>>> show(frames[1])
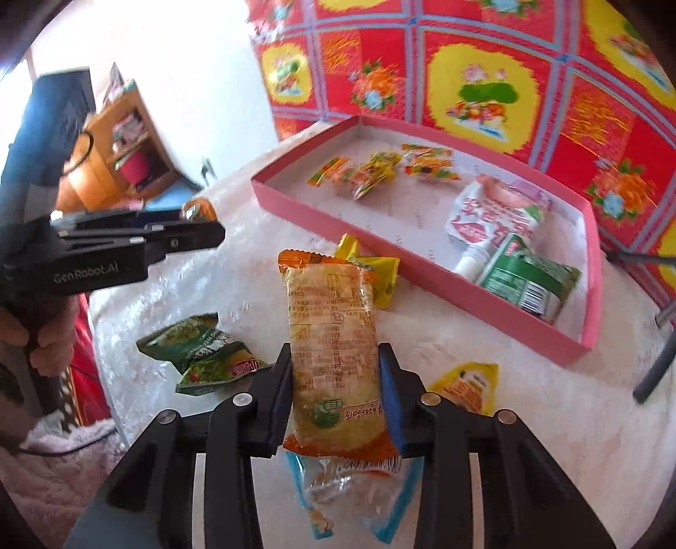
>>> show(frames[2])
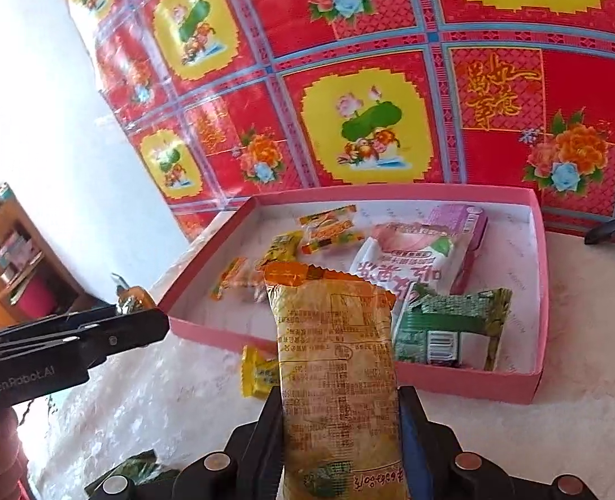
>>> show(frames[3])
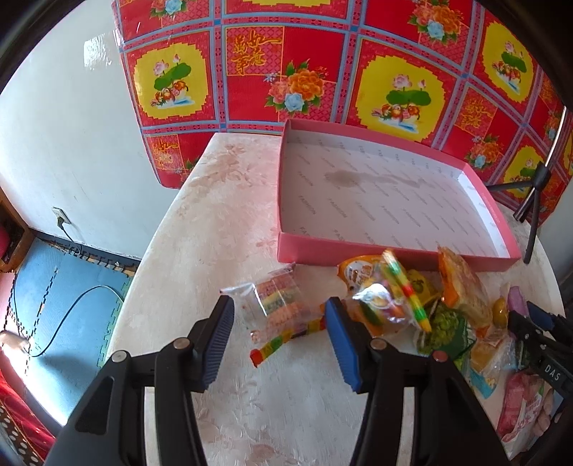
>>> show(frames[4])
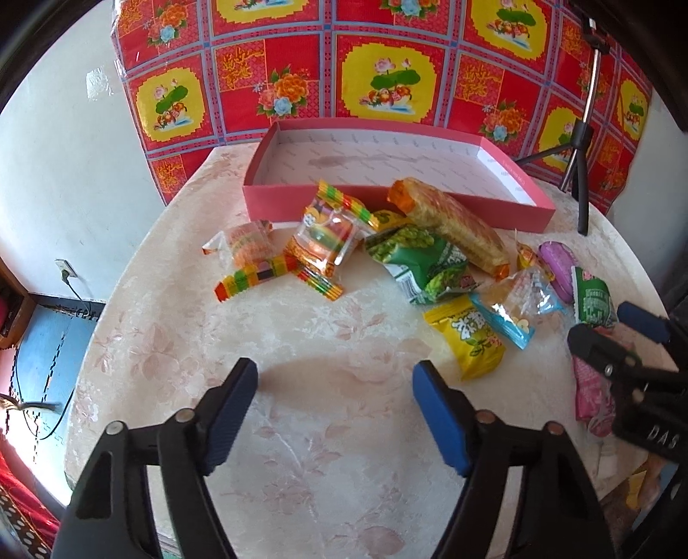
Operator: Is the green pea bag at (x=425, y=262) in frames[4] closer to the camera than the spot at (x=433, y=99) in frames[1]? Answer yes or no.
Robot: Yes
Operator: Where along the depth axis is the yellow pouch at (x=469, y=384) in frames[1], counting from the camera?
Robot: About 4.2 inches
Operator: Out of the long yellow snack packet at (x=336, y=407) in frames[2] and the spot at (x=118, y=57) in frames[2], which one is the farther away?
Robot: The spot at (x=118, y=57) in frames[2]
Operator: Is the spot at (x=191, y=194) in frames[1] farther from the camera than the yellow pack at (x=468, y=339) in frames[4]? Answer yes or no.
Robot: Yes
